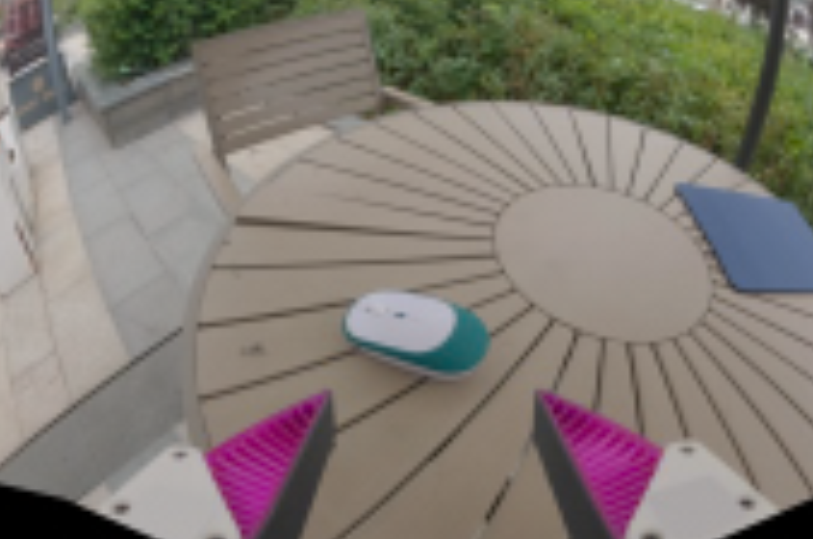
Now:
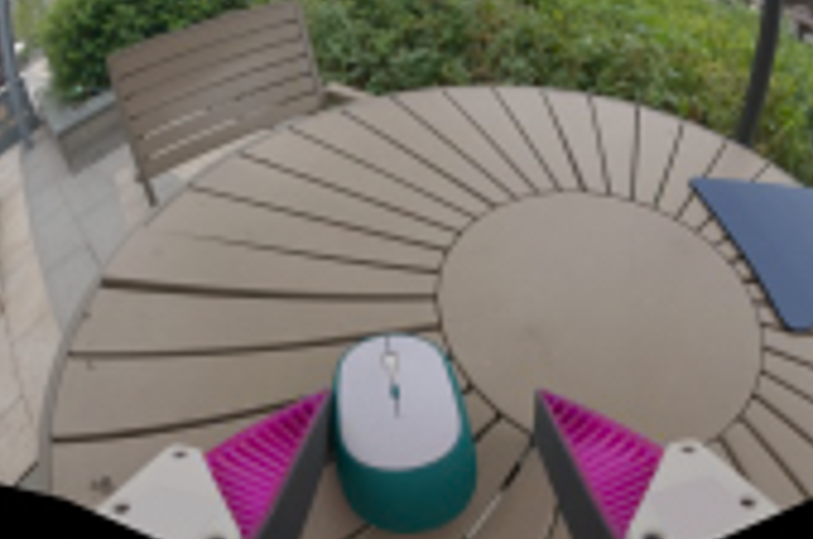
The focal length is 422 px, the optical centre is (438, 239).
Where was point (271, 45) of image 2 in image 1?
[338, 49]
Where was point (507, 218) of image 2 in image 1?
[538, 200]
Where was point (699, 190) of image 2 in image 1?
[681, 191]
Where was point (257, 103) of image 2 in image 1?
[323, 98]
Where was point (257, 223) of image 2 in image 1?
[361, 189]
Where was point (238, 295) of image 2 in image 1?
[353, 234]
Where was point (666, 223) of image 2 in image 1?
[652, 213]
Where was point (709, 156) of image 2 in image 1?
[698, 169]
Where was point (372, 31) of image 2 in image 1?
[416, 37]
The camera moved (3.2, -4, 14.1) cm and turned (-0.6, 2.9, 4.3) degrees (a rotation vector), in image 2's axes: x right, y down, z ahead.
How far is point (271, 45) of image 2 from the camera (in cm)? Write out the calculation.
In image 1: (338, 49)
Lens distortion: too large to triangulate
Depth: about 81.0 cm
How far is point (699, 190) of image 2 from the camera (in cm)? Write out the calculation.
In image 1: (681, 191)
Lens distortion: too large to triangulate
Depth: about 35.6 cm
